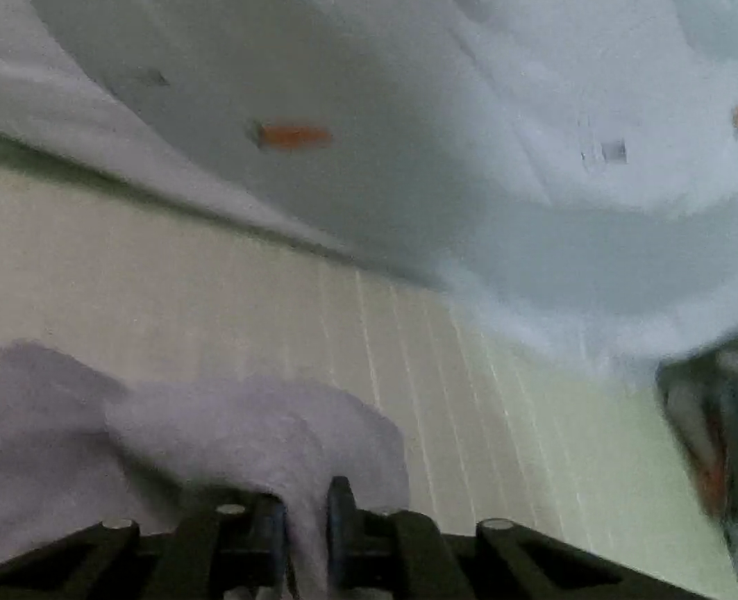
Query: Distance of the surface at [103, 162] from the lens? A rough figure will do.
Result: 37 cm
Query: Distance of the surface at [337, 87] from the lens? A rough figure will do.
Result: 36 cm
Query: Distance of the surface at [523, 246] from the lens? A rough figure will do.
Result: 53 cm
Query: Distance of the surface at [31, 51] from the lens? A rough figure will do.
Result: 29 cm
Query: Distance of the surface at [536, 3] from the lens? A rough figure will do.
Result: 34 cm
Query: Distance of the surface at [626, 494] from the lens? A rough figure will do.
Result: 51 cm
